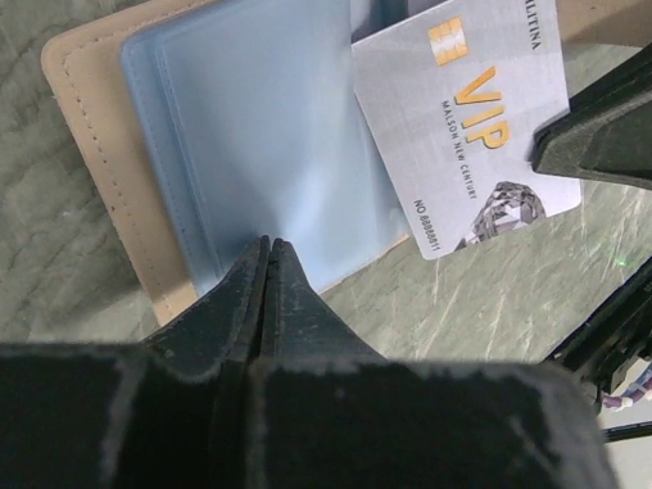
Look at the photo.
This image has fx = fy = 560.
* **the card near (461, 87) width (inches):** 2.1
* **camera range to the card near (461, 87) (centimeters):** 14.8
